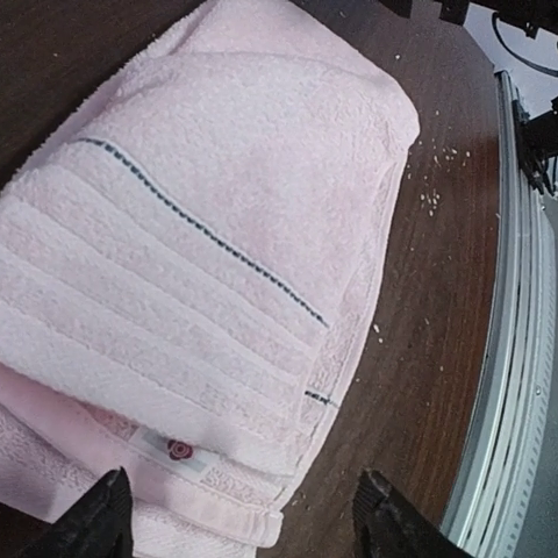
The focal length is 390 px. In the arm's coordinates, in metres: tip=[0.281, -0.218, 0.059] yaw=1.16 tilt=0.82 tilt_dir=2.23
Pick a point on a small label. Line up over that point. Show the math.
Small label: at (191, 462)
Going straight down, the gripper lands at: (188, 466)
Gap right in the picture: about 0.001 m
Gap up in the picture: about 0.002 m
Picture right, in the arm's axes = (cos(yaw), sin(yaw)) = (cos(1.16), sin(1.16)) = (0.399, 0.917)
Picture up, in the arm's axes = (-sin(yaw), cos(yaw)) = (-0.917, 0.399)
Move = gap right * picture right + gap up * picture up = 0.001 * (0.399, 0.917) + 0.002 * (-0.917, 0.399) = (-0.001, 0.002) m
New position = tip + move = (0.281, -0.218) + (-0.001, 0.002) = (0.280, -0.216) m
Length of the move = sqrt((-0.001)^2 + 0.002^2) = 0.002 m
Lined up already (within 0.02 m)? 0.002 < 0.02, so yes
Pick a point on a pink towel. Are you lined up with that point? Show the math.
Pink towel: at (152, 310)
Going straight down, the gripper lands at: (188, 466)
Gap right in the picture: about -0.018 m
Gap up in the picture: about 0.052 m
Picture right, in the arm's axes = (cos(yaw), sin(yaw)) = (cos(1.16), sin(1.16)) = (0.399, 0.917)
Picture up, in the arm's axes = (-sin(yaw), cos(yaw)) = (-0.917, 0.399)
Move = gap right * picture right + gap up * picture up = -0.018 * (0.399, 0.917) + 0.052 * (-0.917, 0.399) = (-0.055, 0.004) m
New position = tip + move = (0.281, -0.218) + (-0.055, 0.004) = (0.226, -0.214) m
Length of the move = sqrt((-0.055)^2 + 0.004^2) = 0.055 m
Lined up (within 0.02 m)? 0.055 >= 0.02, so no
